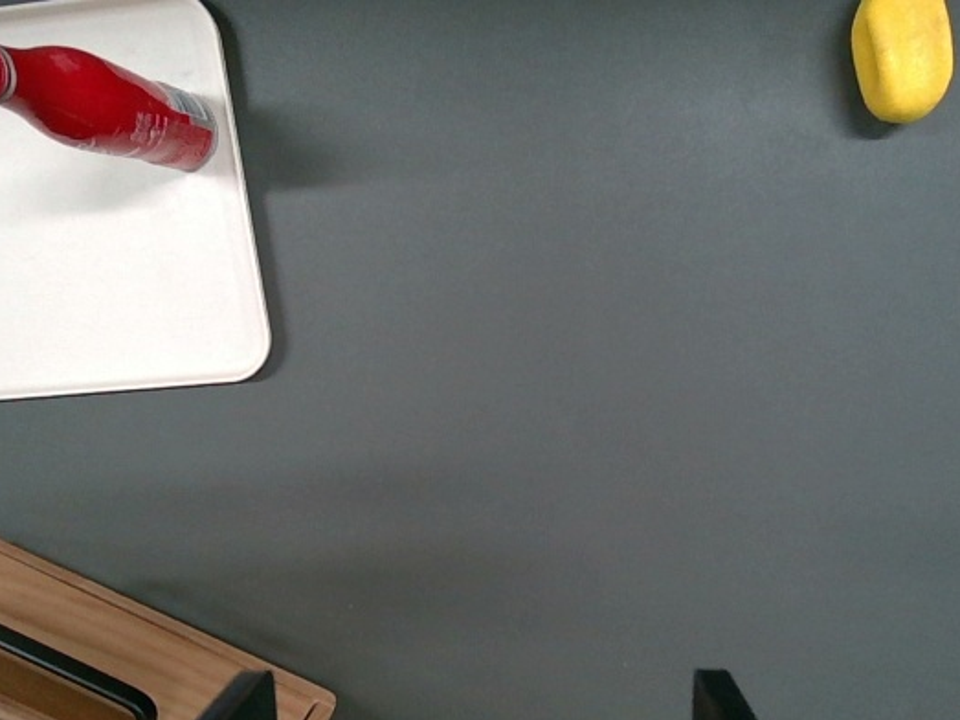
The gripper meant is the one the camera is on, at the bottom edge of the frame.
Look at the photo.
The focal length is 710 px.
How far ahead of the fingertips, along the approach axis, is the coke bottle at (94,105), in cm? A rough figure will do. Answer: Estimated 25cm.
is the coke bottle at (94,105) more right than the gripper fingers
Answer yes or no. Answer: No.
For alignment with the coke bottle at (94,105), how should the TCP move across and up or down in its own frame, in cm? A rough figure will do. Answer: Go 22cm left and 21cm up.
